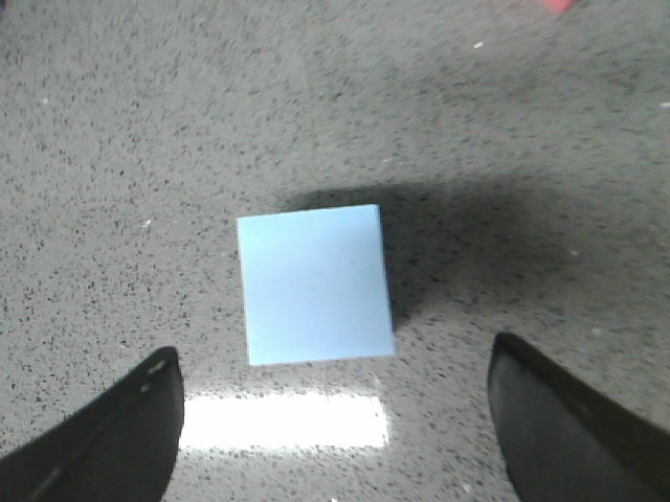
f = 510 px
What would you say the width of the smoother blue block is?
roughly 5.9 cm
distance camera the smoother blue block
roughly 21.3 cm
